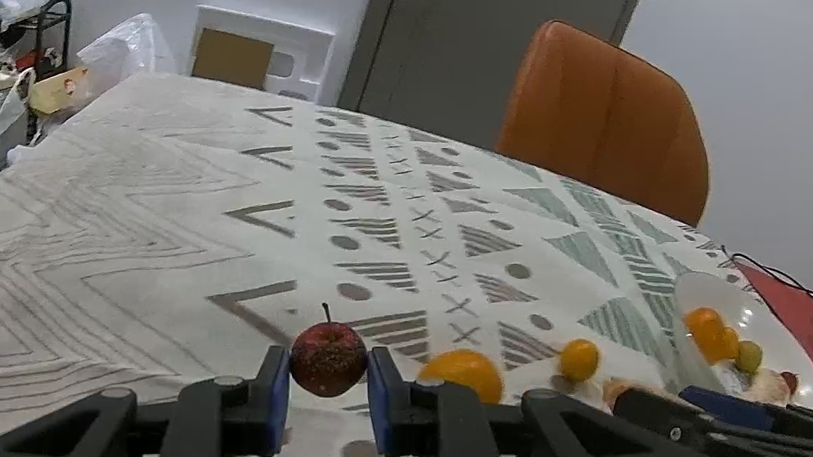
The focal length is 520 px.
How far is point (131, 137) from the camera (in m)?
0.352
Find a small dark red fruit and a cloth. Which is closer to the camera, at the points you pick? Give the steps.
Small dark red fruit: at (327, 354), depth ≈ 13.5 cm
Cloth: at (188, 222), depth ≈ 28.9 cm
Compare the depths: 13.5 < 28.9
Closer: small dark red fruit
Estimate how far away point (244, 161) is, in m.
0.362
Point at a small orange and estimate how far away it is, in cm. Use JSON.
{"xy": [461, 367], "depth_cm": 21.0}
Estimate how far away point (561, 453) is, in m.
0.072
